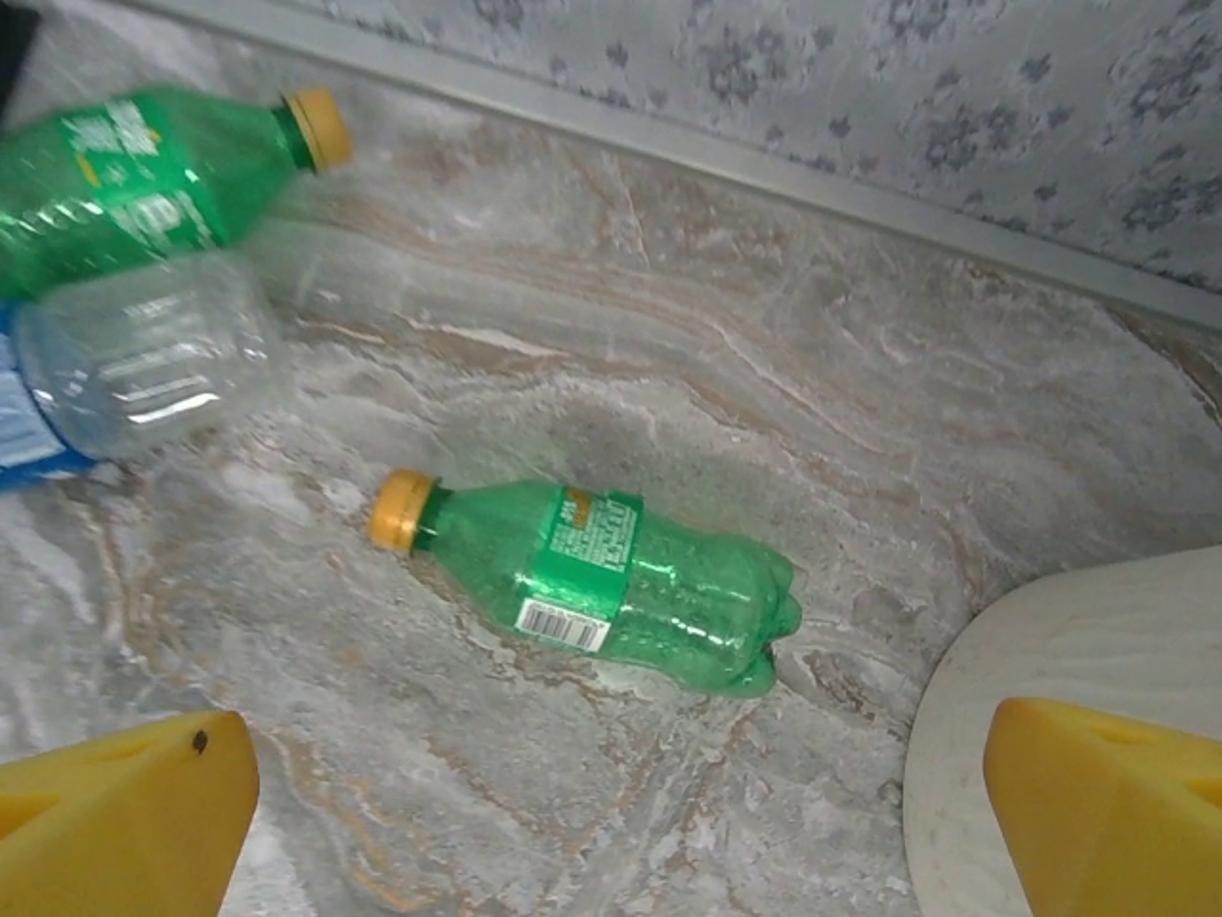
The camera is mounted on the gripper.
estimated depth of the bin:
11.6 in.
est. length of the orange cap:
1.1 in.
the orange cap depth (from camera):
10.5 in.
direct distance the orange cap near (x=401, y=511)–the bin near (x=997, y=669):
9.4 in.
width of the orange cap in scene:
0.7 in.
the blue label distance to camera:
9.5 in.
